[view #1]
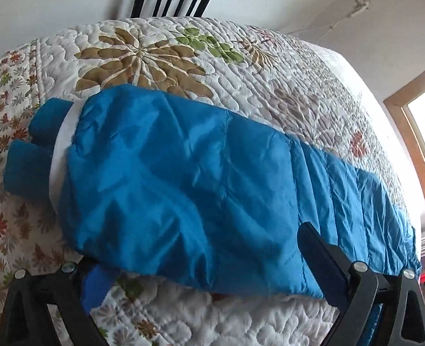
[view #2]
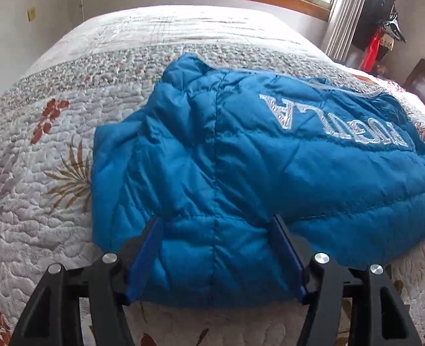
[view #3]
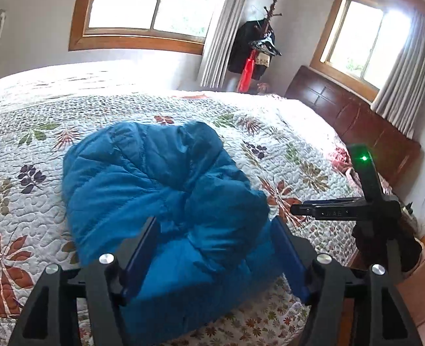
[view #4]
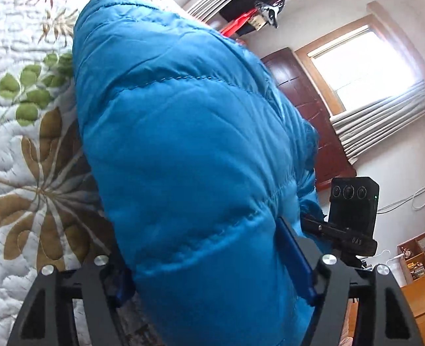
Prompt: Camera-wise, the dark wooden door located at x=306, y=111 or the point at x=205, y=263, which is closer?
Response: point at x=205, y=263

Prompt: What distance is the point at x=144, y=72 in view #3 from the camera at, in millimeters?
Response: 1678

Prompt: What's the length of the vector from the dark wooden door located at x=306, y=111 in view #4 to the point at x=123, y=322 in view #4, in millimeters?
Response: 2303

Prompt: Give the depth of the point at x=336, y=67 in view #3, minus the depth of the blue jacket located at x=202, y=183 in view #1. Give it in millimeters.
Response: 1742

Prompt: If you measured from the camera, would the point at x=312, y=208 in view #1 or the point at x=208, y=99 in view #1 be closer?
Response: point at x=312, y=208 in view #1

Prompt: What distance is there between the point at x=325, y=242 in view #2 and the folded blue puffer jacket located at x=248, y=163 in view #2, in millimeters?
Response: 76

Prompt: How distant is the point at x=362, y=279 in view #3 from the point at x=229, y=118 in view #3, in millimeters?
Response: 711

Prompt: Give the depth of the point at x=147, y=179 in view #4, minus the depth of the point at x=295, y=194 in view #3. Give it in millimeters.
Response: -403

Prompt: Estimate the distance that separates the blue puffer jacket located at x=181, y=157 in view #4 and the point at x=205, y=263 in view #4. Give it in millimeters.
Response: 41

